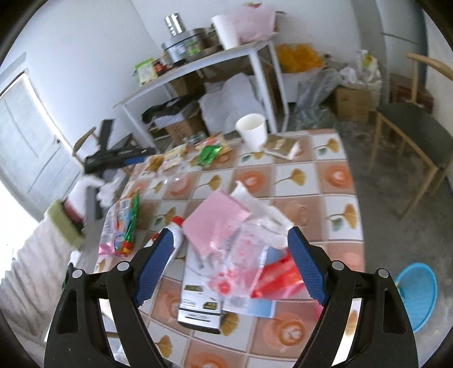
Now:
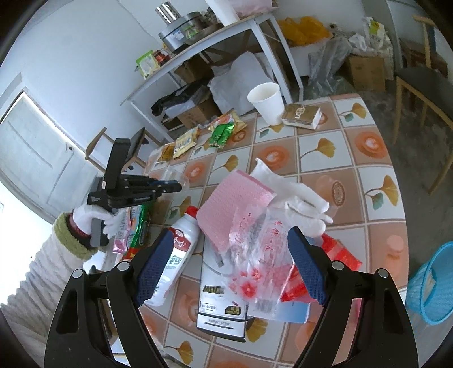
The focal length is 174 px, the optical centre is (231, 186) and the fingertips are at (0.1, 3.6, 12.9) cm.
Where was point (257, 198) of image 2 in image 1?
[235, 215]
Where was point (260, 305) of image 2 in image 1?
[234, 301]
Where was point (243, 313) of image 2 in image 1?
[219, 308]
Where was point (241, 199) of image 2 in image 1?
[222, 214]
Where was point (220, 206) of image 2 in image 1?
[204, 218]
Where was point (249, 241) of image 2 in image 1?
[227, 248]
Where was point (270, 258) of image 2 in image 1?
[243, 262]
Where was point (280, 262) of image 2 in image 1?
[250, 266]
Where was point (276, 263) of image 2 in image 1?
[247, 267]
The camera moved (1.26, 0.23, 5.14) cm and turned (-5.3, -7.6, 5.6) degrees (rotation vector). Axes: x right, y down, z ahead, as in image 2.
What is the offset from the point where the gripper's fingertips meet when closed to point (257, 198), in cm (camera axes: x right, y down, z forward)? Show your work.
Match in image 1: (235, 215)
Lens distortion: small
Without the rotation = (235, 215) rotated by (5.3, 7.6, -5.6) degrees = (260, 197)
Shift in x = 260 - 257 = 3 px, too small to triangulate
Depth ≈ 21.6 cm
Right of the camera = (x - centre x) × depth / focal length = (257 - 231) × 21.6 / 174 = 3.2 cm
Down from the camera = (y - centre y) × depth / focal length = (198 - 186) × 21.6 / 174 = 1.5 cm
Offset = (right, down, depth) - fingertips = (3.2, 1.5, 21.6) - (0.1, 3.6, 12.9) = (3.1, -2.1, 8.7) cm
Between the fingers? no
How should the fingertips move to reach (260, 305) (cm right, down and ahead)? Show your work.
Match in image 1: (234, 301)
Lens distortion: noticeable, but triangulation still works here
Without the rotation = (234, 301) rotated by (5.3, 7.6, -5.6) degrees = (267, 279)
Shift in y = 279 - 305 = -26 px
Pixels from centre = 279 - 186 = 93 px
Depth = (focal length × move down - pixels from centre × move ahead) / shift = (174 × 0.23 - 93 × 5.14) / (-26) = (40.02 - 478.02) / (-26) = -438 / (-26) = 16.8 cm
Right of the camera ≈ 3.4 cm
Down from the camera ≈ 14.1 cm
Offset = (right, down, depth) - fingertips = (3.4, 14.1, 16.8) - (0.1, 3.6, 12.9) = (3.3, 10.5, 3.9) cm
Between the fingers? no
